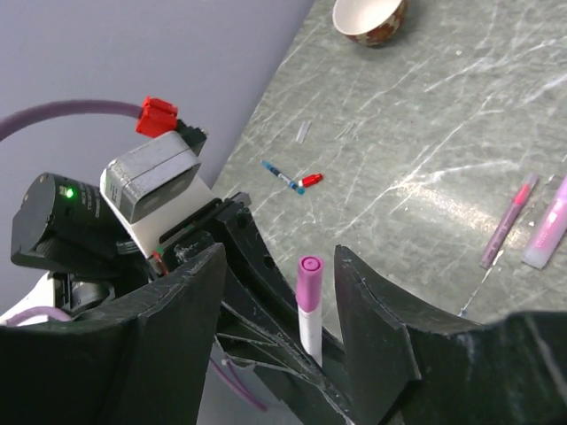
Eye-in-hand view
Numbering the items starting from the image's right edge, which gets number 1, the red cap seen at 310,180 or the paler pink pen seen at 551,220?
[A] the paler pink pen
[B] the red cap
[A] the paler pink pen
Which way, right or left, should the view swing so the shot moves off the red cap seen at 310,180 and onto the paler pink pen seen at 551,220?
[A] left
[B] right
[B] right
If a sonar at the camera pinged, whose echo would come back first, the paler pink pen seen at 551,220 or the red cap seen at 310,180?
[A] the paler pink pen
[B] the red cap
[A] the paler pink pen
